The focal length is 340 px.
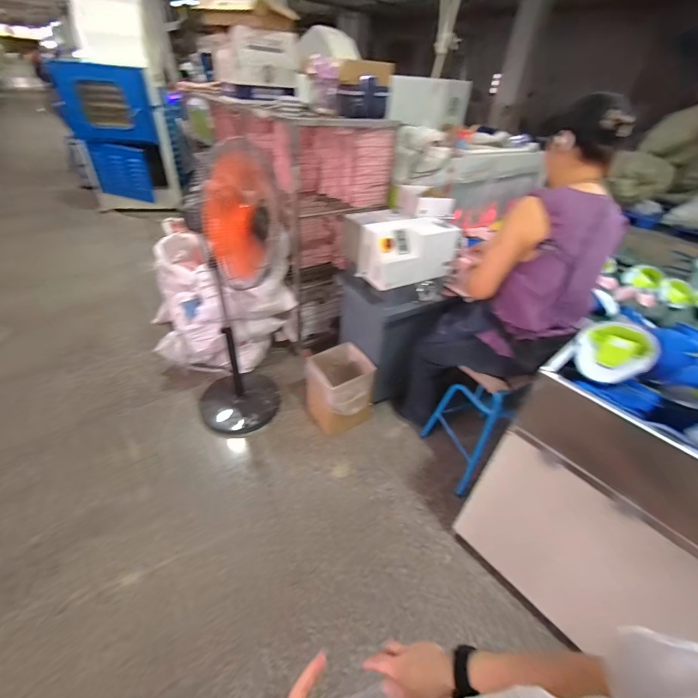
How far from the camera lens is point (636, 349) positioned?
872 millimetres

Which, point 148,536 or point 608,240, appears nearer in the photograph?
point 608,240

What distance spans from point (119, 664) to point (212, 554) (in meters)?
0.357

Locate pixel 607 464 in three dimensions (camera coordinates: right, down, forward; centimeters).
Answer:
(79.7, 35.4, 103.2)

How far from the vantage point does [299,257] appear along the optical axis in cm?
181.3

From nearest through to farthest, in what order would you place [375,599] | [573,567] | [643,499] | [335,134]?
[643,499] < [573,567] < [375,599] < [335,134]

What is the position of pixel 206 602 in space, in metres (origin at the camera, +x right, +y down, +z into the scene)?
(-0.490, 0.870, 1.177)

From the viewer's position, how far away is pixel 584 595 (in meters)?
1.075

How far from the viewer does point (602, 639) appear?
3.446 ft

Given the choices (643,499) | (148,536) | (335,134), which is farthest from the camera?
(335,134)

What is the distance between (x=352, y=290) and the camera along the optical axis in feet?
5.383

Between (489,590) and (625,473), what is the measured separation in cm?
65.5

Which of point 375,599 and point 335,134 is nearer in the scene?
point 375,599

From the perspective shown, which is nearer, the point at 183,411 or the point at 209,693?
the point at 209,693

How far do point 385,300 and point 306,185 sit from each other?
3.064 ft

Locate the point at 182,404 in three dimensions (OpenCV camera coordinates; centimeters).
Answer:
(-89.3, 29.8, 183.6)

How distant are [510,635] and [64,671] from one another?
4.633 ft

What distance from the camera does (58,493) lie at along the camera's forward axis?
1452 mm

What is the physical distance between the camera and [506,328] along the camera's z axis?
3.704 ft

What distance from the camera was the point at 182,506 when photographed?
142.7cm

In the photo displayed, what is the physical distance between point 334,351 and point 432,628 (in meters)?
1.143

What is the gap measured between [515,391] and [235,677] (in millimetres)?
1281

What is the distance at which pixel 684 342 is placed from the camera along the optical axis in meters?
0.822
